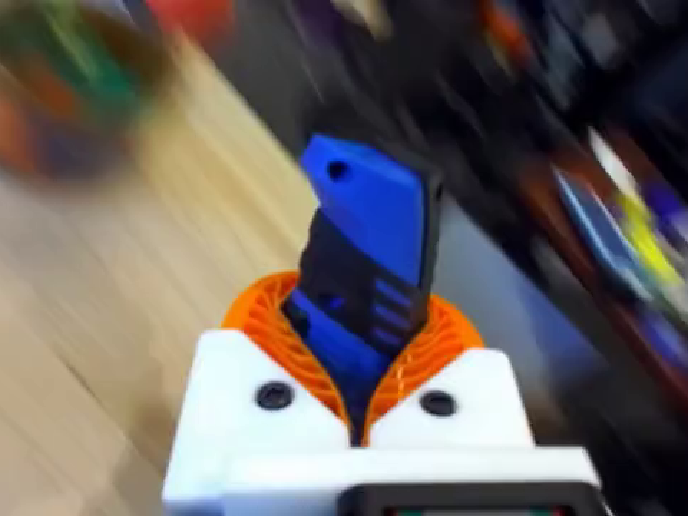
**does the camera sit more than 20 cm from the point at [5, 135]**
yes

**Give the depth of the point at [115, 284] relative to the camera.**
36.9 cm

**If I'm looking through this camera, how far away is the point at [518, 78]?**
214.3 cm

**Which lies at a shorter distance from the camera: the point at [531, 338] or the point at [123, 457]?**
the point at [123, 457]

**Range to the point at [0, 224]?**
34.1 cm

